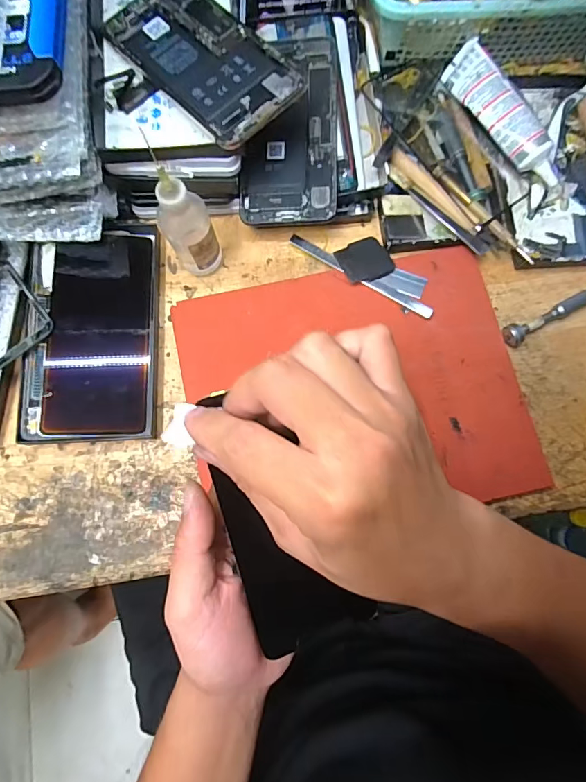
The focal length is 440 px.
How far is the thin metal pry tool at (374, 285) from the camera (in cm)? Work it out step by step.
Opposite edges: (291, 236), (433, 315)
True size across the line of sight ≈ 13.2 cm
Size in pixels = √((433 - 291)² + (315 - 236)²) = 162 px
Distance from the camera = focal length · true size / size in pixels = 440 · 13.2 / 162 = 35.9 cm
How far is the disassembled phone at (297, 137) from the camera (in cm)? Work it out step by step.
Opposite edges: (288, 41), (287, 226)
True size across the line of sight ≈ 15.0 cm
Size in pixels = √((288 - 287)² + (226 - 41)²) = 185 px
Distance from the camera = focal length · true size / size in pixels = 440 · 15.0 / 185 = 35.7 cm
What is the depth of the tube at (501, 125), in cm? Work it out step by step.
Opposite edges: (454, 56), (564, 193)
True size across the line of sight ≈ 14.7 cm
Size in pixels = √((564 - 454)² + (193 - 56)²) = 176 px
Distance from the camera = focal length · true size / size in pixels = 440 · 14.7 / 176 = 36.8 cm
